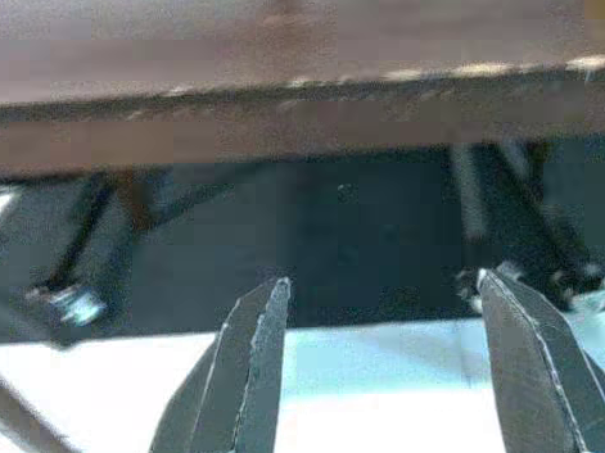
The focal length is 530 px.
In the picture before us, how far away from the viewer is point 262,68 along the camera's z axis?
0.403 metres

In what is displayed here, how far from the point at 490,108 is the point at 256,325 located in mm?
363

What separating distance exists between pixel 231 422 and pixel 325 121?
1.152 ft

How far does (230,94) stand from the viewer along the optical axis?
0.388 metres

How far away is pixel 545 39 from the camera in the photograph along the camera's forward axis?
15.77 inches

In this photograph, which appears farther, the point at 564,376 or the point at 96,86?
the point at 96,86

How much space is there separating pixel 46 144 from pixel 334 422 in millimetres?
652

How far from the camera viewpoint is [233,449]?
0.068 m

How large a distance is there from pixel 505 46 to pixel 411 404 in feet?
2.161

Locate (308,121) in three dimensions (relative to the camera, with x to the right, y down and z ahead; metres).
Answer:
(0.005, -0.081, 0.404)

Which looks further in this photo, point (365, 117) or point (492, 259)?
point (492, 259)

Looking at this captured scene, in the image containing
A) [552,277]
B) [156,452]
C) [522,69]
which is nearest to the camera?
[156,452]

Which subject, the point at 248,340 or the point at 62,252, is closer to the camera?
the point at 248,340

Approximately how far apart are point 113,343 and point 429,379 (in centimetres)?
59.3

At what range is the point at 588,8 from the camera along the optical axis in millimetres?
434

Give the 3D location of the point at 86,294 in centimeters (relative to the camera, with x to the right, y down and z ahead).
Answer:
(-40.7, 12.9, 102.5)

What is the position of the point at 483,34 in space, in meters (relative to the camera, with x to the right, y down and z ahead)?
(0.149, -0.159, 0.419)

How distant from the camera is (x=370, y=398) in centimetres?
90.0

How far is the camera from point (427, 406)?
0.877 m

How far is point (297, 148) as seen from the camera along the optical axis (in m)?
0.423

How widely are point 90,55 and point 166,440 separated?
44.1 cm

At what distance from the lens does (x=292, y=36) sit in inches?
17.38

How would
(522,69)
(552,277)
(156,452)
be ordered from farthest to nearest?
(552,277)
(522,69)
(156,452)
